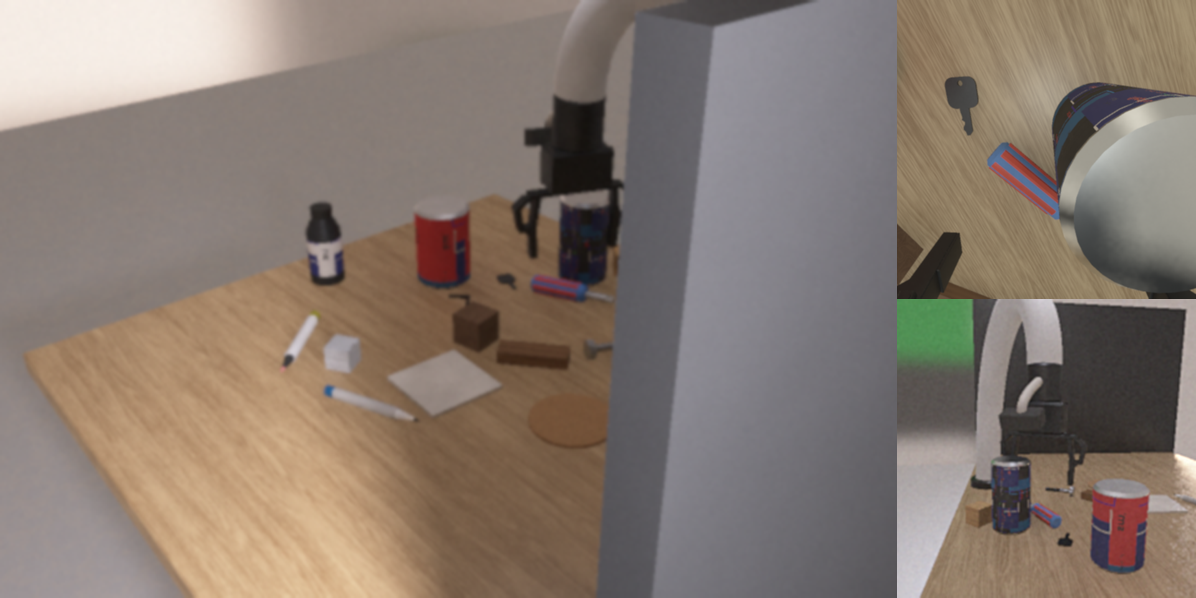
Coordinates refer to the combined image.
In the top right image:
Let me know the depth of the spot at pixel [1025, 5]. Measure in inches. Estimated at 6.2 in.
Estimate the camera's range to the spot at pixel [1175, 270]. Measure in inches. Approximately 2.9 in.
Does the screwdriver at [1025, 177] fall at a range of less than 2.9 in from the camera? No
